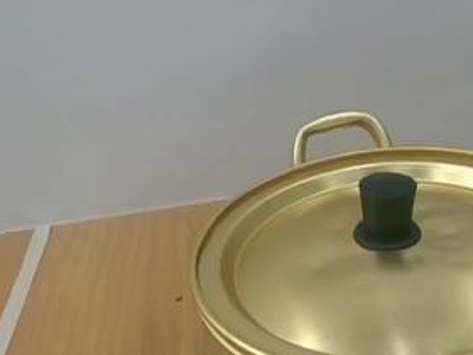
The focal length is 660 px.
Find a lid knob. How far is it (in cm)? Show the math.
Pixel: (386, 229)
Edges: (386, 173), (386, 249)
Apparent size = 249 - 173 = 76 px
Actual size ~ 3.0 cm
Distance from the camera = focal length * actual size / apparent size = 660 * 3.0 / 76 = 26.1 cm
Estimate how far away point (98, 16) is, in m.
0.408
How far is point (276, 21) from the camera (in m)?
0.417
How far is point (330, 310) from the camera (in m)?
0.244
